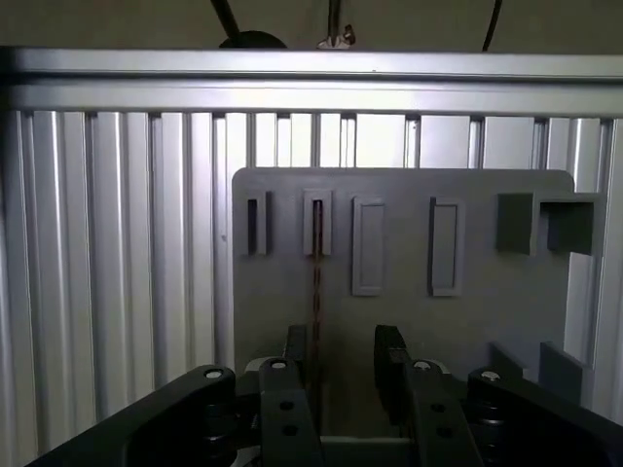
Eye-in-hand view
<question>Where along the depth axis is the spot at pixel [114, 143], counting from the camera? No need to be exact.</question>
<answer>24cm</answer>
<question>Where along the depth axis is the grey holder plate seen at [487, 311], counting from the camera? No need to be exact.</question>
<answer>24cm</answer>
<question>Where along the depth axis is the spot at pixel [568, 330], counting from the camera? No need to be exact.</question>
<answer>24cm</answer>
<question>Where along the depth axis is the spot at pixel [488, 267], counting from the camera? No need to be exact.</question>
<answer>23cm</answer>
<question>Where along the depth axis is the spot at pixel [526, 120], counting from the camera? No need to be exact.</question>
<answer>23cm</answer>
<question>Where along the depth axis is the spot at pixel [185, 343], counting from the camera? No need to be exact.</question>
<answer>25cm</answer>
